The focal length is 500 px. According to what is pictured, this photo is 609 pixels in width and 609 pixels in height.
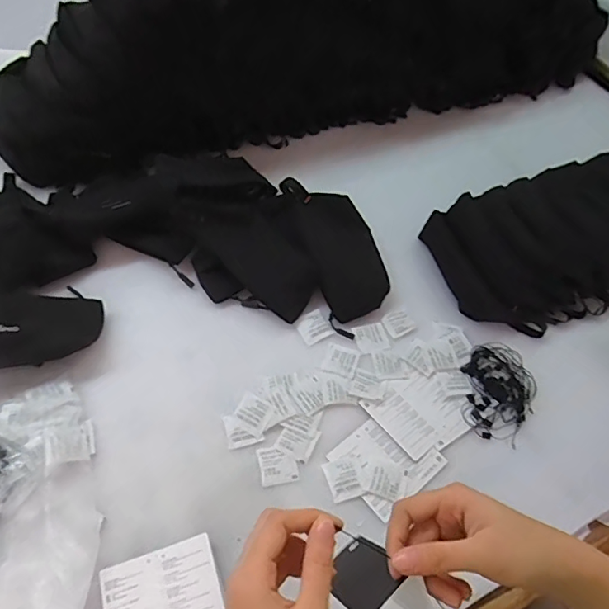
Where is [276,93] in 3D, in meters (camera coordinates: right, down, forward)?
(-0.043, -0.331, 0.783)

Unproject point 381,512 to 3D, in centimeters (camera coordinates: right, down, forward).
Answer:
(7.9, 21.3, 51.0)

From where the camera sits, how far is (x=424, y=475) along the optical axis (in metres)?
0.539

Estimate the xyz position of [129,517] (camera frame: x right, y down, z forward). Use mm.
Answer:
(-174, 213, 497)

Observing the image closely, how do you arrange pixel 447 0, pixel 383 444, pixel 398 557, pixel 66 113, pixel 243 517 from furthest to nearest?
1. pixel 447 0
2. pixel 66 113
3. pixel 383 444
4. pixel 243 517
5. pixel 398 557

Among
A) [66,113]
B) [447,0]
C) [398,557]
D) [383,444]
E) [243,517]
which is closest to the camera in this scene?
[398,557]

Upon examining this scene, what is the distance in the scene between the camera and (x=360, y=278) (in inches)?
26.11

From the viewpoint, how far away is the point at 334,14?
2.441ft

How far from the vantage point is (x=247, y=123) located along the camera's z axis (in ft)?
2.608

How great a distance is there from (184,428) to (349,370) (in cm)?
20.2

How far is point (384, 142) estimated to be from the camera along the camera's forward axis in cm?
88.5

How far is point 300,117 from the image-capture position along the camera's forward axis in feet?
2.805

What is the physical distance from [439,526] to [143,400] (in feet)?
1.163

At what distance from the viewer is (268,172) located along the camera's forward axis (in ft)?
2.674

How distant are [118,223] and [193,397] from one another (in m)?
0.273

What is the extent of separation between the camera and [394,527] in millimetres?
345

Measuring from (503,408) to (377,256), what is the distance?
24.7cm

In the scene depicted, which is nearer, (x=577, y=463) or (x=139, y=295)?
(x=577, y=463)

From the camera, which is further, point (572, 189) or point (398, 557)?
point (572, 189)

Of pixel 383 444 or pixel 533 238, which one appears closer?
pixel 383 444

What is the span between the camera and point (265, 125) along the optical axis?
2.663 feet

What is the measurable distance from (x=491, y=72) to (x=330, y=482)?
77.1cm
